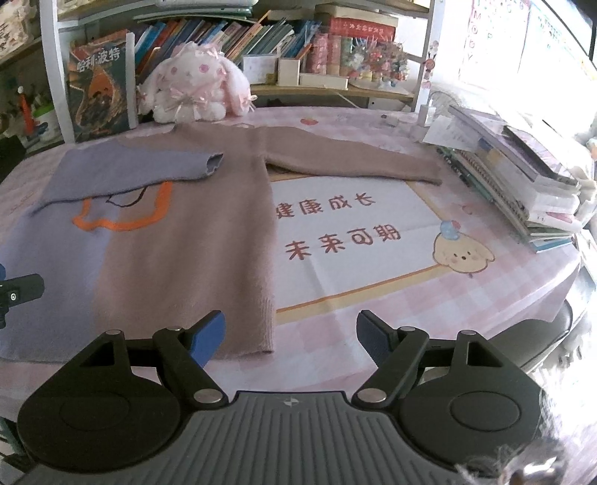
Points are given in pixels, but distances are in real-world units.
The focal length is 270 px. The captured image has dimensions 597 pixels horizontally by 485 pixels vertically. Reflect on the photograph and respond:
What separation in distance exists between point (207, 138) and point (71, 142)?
0.390 m

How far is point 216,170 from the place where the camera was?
358 mm

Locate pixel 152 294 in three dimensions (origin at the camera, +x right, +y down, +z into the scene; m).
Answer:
(-0.118, 0.040, 0.219)

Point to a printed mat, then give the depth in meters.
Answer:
[355,231], 0.301 meters

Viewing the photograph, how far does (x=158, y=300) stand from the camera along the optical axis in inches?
8.51

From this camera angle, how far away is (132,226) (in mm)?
277

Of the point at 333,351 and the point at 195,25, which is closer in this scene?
the point at 333,351

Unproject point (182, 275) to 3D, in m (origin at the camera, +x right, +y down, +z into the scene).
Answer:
(-0.095, 0.024, 0.236)

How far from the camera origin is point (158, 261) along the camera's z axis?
24.6 cm

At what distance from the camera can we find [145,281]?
229 mm

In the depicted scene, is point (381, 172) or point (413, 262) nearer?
point (413, 262)

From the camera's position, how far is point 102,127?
463mm

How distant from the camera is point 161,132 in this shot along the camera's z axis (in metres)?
0.480

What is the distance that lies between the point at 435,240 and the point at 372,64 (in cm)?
56.5

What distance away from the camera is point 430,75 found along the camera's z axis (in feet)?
1.950

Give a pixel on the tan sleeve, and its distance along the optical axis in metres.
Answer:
(355, 160), 0.412 metres

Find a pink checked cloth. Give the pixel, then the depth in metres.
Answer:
(448, 299), 0.242 metres

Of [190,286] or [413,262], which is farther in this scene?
[413,262]

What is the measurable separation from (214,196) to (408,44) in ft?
2.437

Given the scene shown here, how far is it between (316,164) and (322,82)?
36.6 cm
